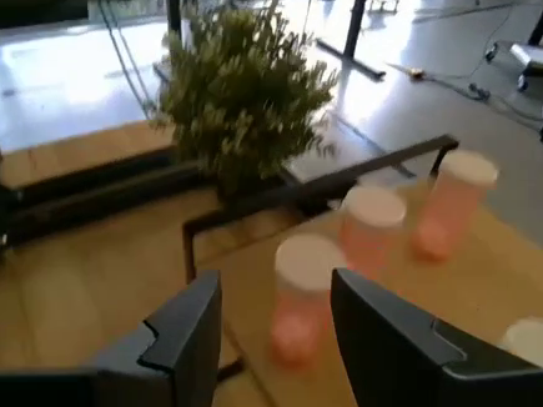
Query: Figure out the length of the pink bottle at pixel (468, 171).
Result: About 2.5 in.
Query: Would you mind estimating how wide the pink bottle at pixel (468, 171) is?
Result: 0.9 in wide.
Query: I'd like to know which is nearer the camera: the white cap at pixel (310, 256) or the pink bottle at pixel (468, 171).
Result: The closer one is the white cap.
